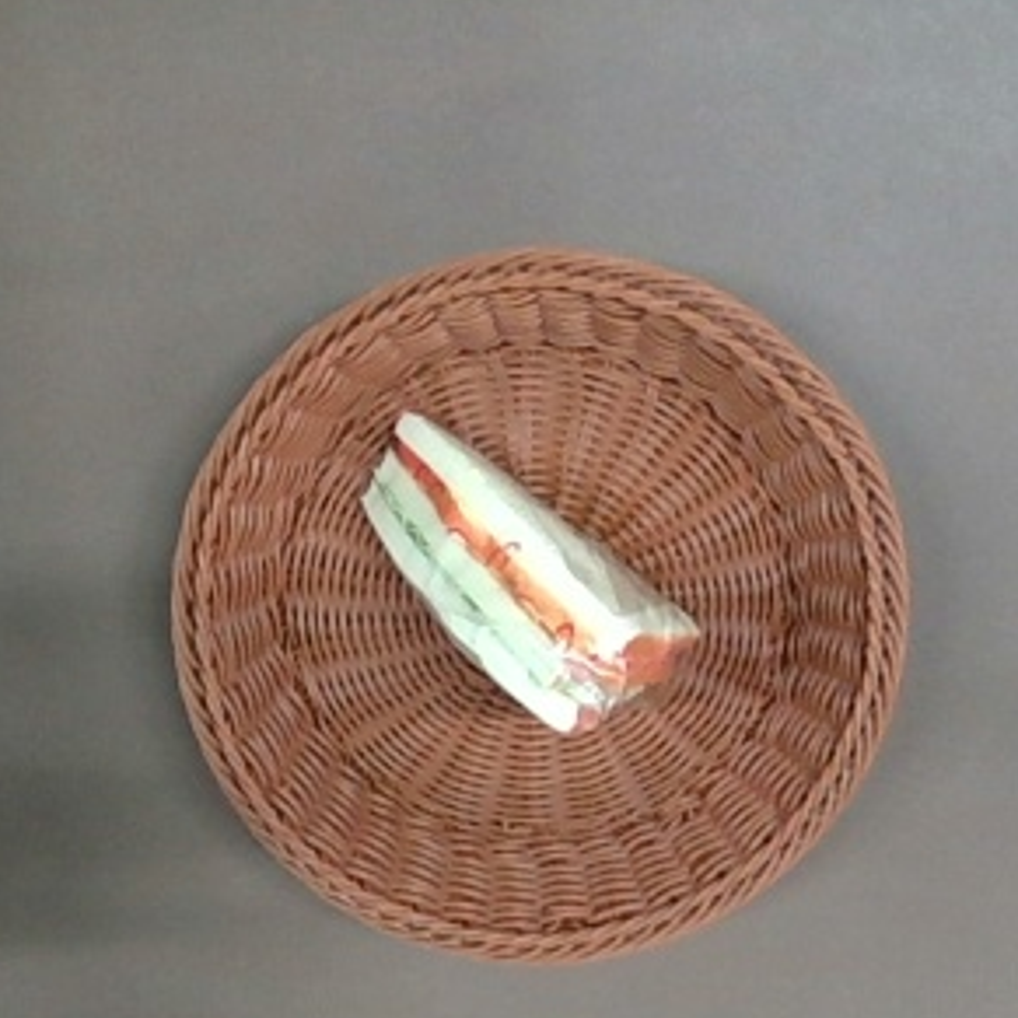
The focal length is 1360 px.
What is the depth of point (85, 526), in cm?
58.9
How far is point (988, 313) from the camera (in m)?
0.560
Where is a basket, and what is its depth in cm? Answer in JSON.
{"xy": [631, 390], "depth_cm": 55.6}
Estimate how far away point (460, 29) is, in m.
0.535
